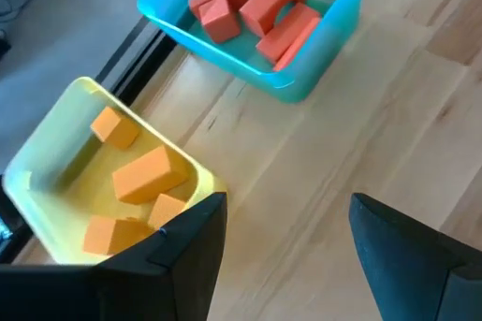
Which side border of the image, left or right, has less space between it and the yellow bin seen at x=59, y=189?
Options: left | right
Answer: left
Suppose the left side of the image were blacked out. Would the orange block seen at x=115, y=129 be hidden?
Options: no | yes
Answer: yes
